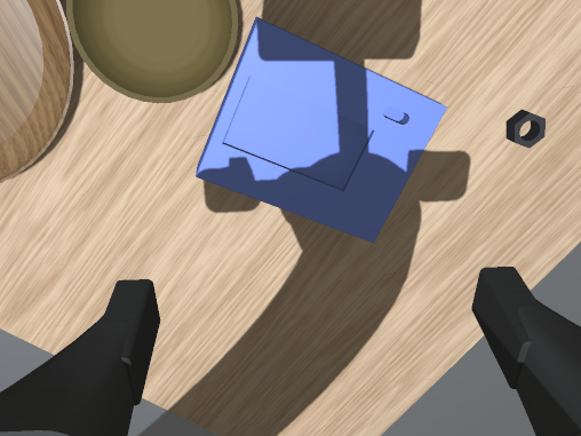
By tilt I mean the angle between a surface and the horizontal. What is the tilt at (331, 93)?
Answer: ~0°
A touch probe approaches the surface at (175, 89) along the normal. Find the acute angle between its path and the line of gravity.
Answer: ~57°
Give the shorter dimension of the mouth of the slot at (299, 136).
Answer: ~39 mm
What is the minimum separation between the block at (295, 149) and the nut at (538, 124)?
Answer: ~50 mm
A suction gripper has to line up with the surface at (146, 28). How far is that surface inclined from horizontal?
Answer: ~0°
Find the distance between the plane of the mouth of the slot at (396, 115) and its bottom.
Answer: ~9 mm
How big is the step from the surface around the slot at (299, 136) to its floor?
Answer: ~4 mm
